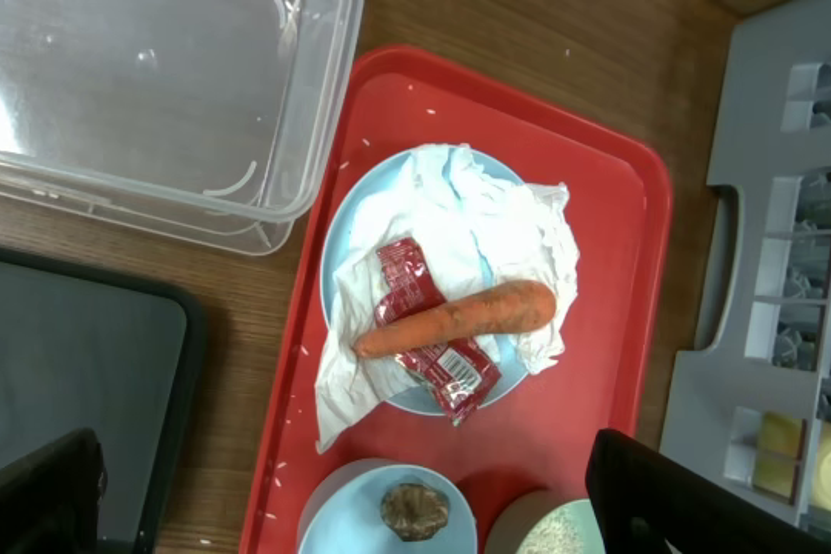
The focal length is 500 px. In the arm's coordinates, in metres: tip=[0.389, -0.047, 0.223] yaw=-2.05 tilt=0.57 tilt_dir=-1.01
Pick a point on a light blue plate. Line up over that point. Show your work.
Light blue plate: at (413, 400)
Spot straight below the gripper: (234, 340)
Offset right in the picture ≈ 0.117 m
Offset up in the picture ≈ -0.043 m
Picture right, in the arm's axes = (cos(yaw), sin(yaw)) = (cos(-2.05), sin(-2.05)) = (-0.461, -0.887)
Picture up, in the arm's axes = (-sin(yaw), cos(yaw)) = (0.887, -0.461)
Move = offset right × picture right + offset up × picture up = 0.117 × (-0.461, -0.887) + (-0.043) × (0.887, -0.461) = (-0.092, -0.084) m
New position = tip + move = (0.389, -0.047) + (-0.092, -0.084) = (0.297, -0.131) m
Length of the move = √((-0.092)² + (-0.084)²) = 0.125 m
Lined up to begin with (within 0.02 m)? 0.125 ≥ 0.02, so no
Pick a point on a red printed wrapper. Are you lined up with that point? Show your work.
Red printed wrapper: at (457, 370)
Spot straight below the gripper: (234, 340)
Offset right in the picture ≈ 0.148 m
Offset up in the picture ≈ -0.022 m
Picture right, in the arm's axes = (cos(yaw), sin(yaw)) = (cos(-2.05), sin(-2.05)) = (-0.461, -0.887)
Picture up, in the arm's axes = (-sin(yaw), cos(yaw)) = (0.887, -0.461)
Move = offset right × picture right + offset up × picture up = 0.148 × (-0.461, -0.887) + (-0.022) × (0.887, -0.461) = (-0.088, -0.121) m
New position = tip + move = (0.389, -0.047) + (-0.088, -0.121) = (0.301, -0.168) m
Length of the move = √((-0.088)² + (-0.121)²) = 0.150 m
Lined up (within 0.02 m)? 0.150 ≥ 0.02, so no
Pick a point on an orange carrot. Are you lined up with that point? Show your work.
Orange carrot: at (511, 308)
Spot straight below the gripper: (234, 340)
Offset right in the picture ≈ 0.177 m
Offset up in the picture ≈ 0.021 m
Picture right, in the arm's axes = (cos(yaw), sin(yaw)) = (cos(-2.05), sin(-2.05)) = (-0.461, -0.887)
Picture up, in the arm's axes = (-sin(yaw), cos(yaw)) = (0.887, -0.461)
Move = offset right × picture right + offset up × picture up = 0.177 × (-0.461, -0.887) + 0.021 × (0.887, -0.461) = (-0.063, -0.167) m
New position = tip + move = (0.389, -0.047) + (-0.063, -0.167) = (0.326, -0.214) m
Length of the move = √((-0.063)² + (-0.167)²) = 0.178 m
Lined up (within 0.02 m)? 0.178 ≥ 0.02, so no
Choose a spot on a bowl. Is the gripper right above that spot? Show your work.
Bowl: at (340, 523)
Spot straight below the gripper: (234, 340)
Offset right in the picture ≈ 0.070 m
Offset up in the picture ≈ -0.124 m
Picture right, in the arm's axes = (cos(yaw), sin(yaw)) = (cos(-2.05), sin(-2.05)) = (-0.461, -0.887)
Picture up, in the arm's axes = (-sin(yaw), cos(yaw)) = (0.887, -0.461)
Move = offset right × picture right + offset up × picture up = 0.070 × (-0.461, -0.887) + (-0.124) × (0.887, -0.461) = (-0.142, -0.005) m
New position = tip + move = (0.389, -0.047) + (-0.142, -0.005) = (0.247, -0.052) m
Length of the move = √((-0.142)² + (-0.005)²) = 0.142 m
Lined up (within 0.02 m)? 0.142 ≥ 0.02, so no
